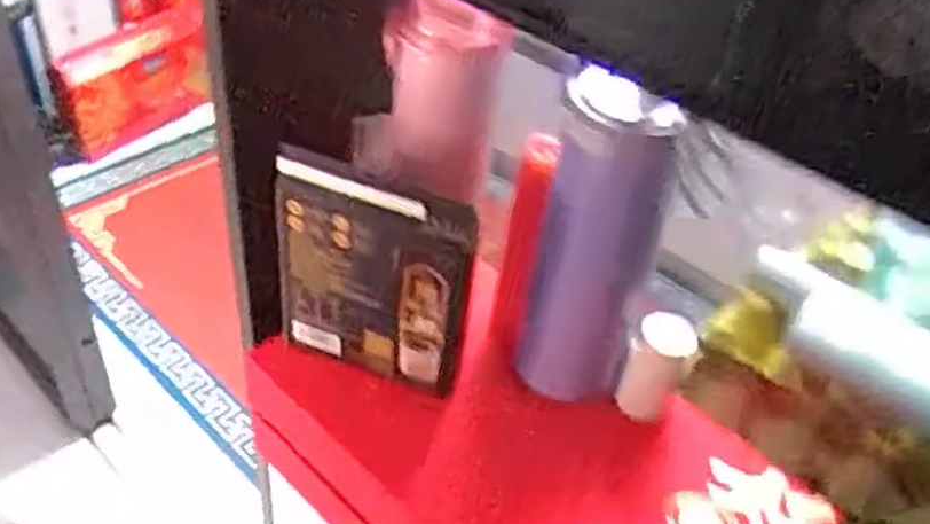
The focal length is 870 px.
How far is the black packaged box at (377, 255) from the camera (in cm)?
54.7
